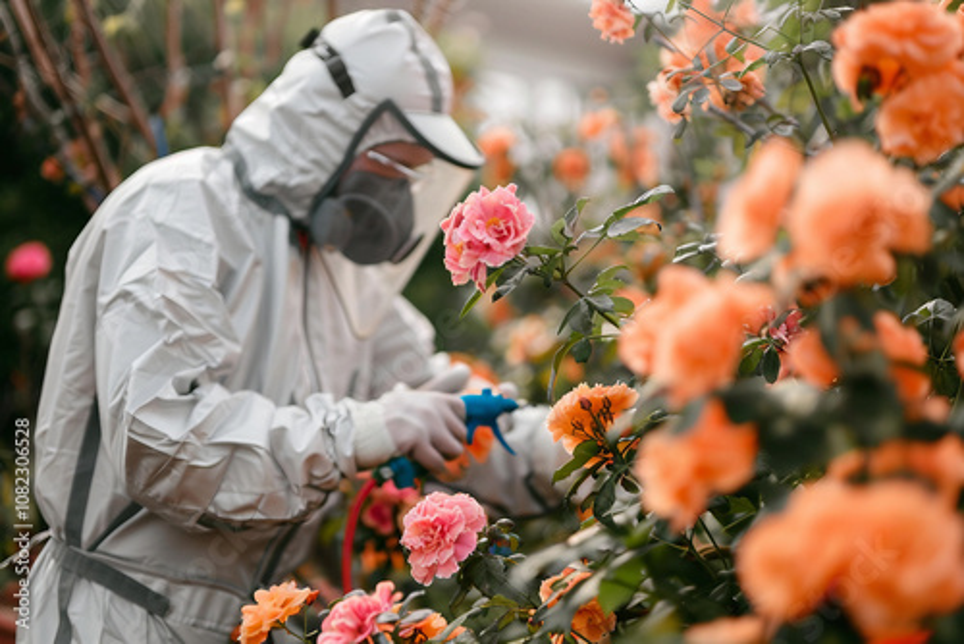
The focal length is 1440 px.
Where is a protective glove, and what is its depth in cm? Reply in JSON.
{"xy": [409, 429], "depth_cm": 139.9}
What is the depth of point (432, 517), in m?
1.206
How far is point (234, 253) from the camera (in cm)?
148.7
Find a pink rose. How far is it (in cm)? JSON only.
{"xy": [484, 234], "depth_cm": 117.9}
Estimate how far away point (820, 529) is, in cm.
80.1
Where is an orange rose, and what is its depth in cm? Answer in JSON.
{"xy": [691, 332], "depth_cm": 83.9}
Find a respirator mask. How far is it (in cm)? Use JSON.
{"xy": [367, 218], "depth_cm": 155.8}
